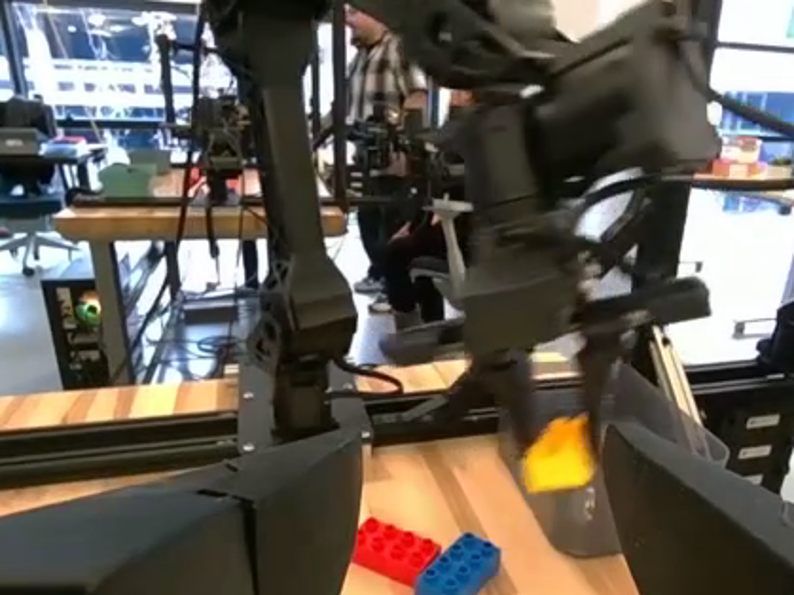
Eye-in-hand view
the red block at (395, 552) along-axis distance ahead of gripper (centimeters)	26.8
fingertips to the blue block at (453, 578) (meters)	0.340
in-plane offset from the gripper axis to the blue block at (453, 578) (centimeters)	right by 0.8 and down by 23.7
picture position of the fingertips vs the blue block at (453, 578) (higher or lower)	higher
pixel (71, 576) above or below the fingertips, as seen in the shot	below
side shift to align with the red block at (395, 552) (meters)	left by 0.033
